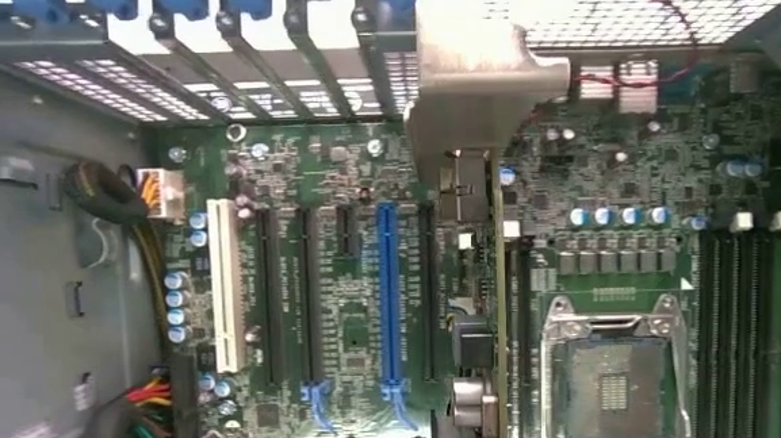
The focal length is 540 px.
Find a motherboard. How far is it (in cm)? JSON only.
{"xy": [352, 319], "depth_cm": 27.5}
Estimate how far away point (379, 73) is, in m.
0.197
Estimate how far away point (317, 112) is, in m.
0.254
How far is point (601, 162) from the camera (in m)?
0.269
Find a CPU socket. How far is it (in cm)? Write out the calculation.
Position in the image: (609, 385)
Edge pixels: (540, 394), (685, 390)
Span in the image = √((685 − 540)² + (394 − 390)²) = 145 px
Physical span ≈ 7.6 cm
Depth = focal length × physical span ÷ span in the image = 540 × 7.6 ÷ 145 = 28.3 cm
